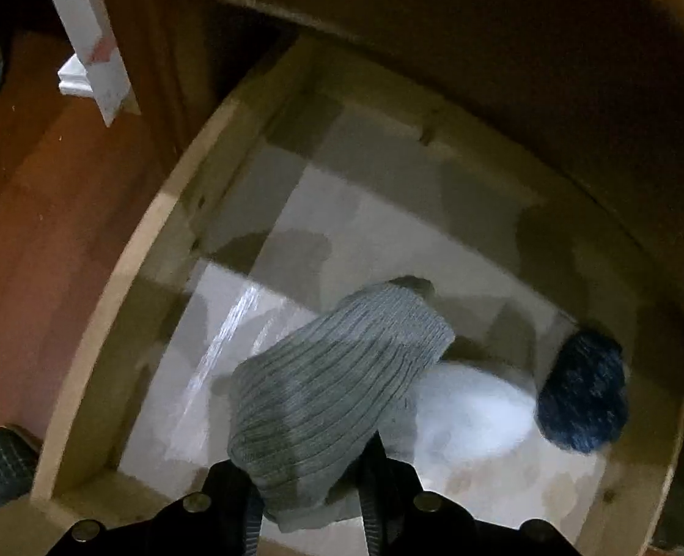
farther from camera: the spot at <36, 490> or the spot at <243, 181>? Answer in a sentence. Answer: Looking at the spot at <36, 490> and the spot at <243, 181>, the one further back is the spot at <243, 181>.
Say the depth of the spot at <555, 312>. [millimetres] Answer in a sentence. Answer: In camera coordinates, the spot at <555, 312> has a depth of 245 mm.
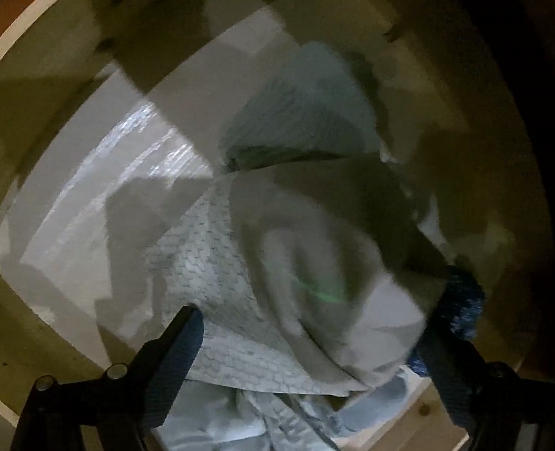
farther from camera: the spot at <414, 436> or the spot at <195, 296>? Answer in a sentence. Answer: Looking at the spot at <414, 436> and the spot at <195, 296>, the one further back is the spot at <414, 436>.
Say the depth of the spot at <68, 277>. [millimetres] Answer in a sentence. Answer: In camera coordinates, the spot at <68, 277> has a depth of 129 mm.
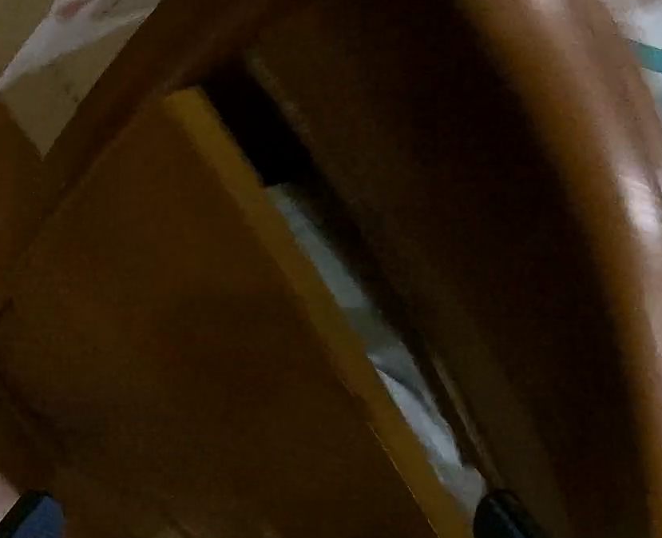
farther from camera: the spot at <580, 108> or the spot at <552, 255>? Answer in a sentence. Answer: Looking at the spot at <580, 108> and the spot at <552, 255>, the one further back is the spot at <552, 255>.
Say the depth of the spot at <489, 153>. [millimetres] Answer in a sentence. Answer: In camera coordinates, the spot at <489, 153> has a depth of 104 mm.
